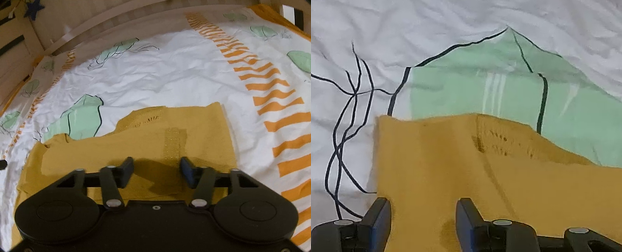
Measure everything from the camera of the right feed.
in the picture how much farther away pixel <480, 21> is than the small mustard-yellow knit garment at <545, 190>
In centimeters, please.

12.0

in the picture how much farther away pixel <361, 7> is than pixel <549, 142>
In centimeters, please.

4.5

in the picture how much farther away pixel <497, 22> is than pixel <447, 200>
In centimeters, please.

15.2

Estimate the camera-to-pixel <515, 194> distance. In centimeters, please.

24.1

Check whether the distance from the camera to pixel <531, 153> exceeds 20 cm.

Yes

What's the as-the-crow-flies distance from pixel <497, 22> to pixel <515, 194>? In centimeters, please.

21.1

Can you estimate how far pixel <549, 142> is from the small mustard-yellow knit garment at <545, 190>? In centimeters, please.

5.1

